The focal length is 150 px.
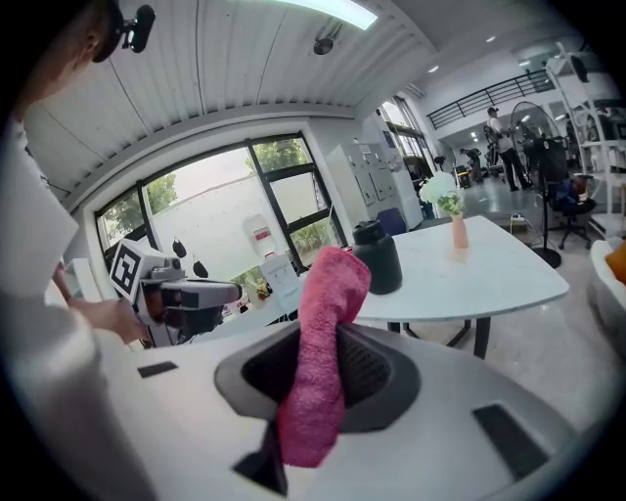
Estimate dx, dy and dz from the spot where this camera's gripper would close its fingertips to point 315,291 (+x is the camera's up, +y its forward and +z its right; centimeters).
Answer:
(2.1, 0.3, 0.5)

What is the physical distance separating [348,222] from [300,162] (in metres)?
1.29

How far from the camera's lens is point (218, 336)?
147.6cm

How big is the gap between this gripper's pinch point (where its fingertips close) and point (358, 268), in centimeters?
5.7

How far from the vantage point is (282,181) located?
2.14 meters

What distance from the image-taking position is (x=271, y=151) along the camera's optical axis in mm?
2054

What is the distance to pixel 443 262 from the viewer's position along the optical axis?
1.397ft

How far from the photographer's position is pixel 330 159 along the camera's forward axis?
1.99 m

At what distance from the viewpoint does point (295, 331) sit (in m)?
0.09

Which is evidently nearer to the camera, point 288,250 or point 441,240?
point 441,240

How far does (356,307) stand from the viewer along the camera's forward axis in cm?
11.6

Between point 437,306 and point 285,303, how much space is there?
1.50 meters

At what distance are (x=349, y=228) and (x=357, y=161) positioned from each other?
40.11 inches

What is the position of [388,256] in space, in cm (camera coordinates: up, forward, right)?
(-2.4, 39.9, 20.2)

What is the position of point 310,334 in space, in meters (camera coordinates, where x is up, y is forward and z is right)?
(-0.057, 0.091, -0.005)

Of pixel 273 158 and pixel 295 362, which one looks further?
pixel 273 158

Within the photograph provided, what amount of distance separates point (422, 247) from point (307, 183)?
2149 mm

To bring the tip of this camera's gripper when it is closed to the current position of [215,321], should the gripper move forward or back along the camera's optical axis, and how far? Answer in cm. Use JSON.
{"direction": "forward", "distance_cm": 6.1}

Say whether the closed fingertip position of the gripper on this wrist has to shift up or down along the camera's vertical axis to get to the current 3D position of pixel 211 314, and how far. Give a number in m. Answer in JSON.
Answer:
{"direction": "down", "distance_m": 0.036}

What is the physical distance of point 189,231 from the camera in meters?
1.60

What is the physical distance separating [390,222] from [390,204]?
595mm

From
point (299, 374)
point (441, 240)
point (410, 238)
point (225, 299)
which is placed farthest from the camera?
point (410, 238)

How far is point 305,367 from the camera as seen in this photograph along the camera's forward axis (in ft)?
0.27

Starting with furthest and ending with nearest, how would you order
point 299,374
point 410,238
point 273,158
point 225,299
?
1. point 273,158
2. point 410,238
3. point 225,299
4. point 299,374

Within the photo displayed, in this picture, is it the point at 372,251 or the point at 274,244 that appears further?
the point at 274,244

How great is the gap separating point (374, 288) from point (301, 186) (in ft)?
7.27

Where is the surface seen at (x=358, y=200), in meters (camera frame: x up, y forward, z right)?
(0.665, 1.935, 0.552)
